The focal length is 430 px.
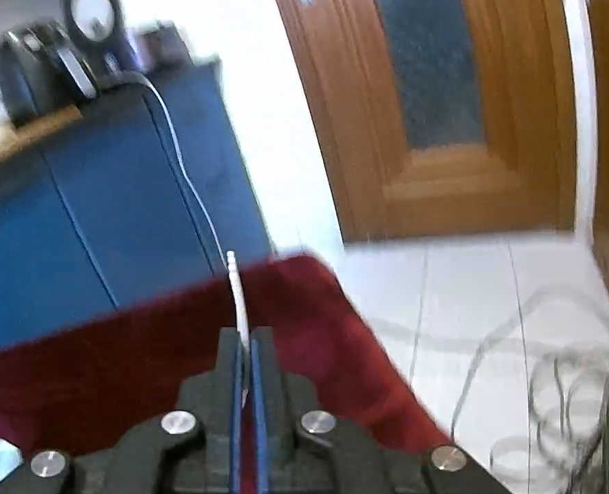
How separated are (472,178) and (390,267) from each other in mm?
398

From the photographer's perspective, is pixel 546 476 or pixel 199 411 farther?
pixel 546 476

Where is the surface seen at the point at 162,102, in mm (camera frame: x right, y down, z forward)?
(-376, -393, 1052)

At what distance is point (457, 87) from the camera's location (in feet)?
3.751

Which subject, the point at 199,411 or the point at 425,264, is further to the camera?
the point at 425,264

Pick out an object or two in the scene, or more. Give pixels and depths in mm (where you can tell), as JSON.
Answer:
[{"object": "white plastic fork", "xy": [239, 292]}, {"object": "floor", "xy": [551, 375], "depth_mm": 862}]

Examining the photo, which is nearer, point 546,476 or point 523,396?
point 546,476

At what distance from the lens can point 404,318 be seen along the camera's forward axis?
1.173 m

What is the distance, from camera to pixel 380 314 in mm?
1216

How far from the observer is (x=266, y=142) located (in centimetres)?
143.5

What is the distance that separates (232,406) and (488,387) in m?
0.982

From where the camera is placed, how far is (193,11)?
3.988 feet

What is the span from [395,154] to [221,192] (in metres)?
0.573

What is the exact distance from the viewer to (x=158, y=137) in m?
1.057

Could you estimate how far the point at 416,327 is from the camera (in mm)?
1131

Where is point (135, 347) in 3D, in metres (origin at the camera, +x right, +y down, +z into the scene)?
(-0.161, 0.099, 0.377)

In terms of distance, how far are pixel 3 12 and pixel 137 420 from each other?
1.428 metres

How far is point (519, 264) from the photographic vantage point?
122.6 centimetres
